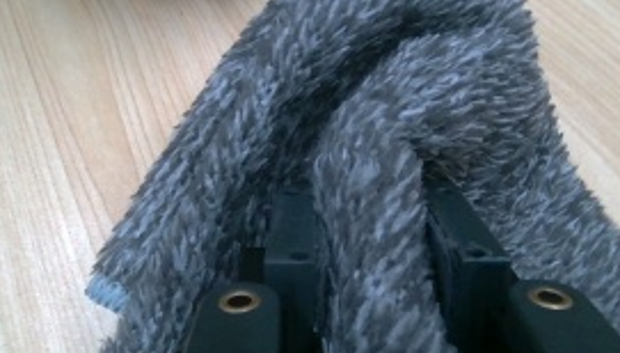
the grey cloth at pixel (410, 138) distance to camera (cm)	9.0
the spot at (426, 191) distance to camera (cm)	9.3
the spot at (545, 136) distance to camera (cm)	10.7
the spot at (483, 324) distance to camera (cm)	7.4
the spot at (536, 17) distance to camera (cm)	18.2
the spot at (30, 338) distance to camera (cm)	12.5
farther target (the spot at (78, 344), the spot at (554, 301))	spot at (78, 344)
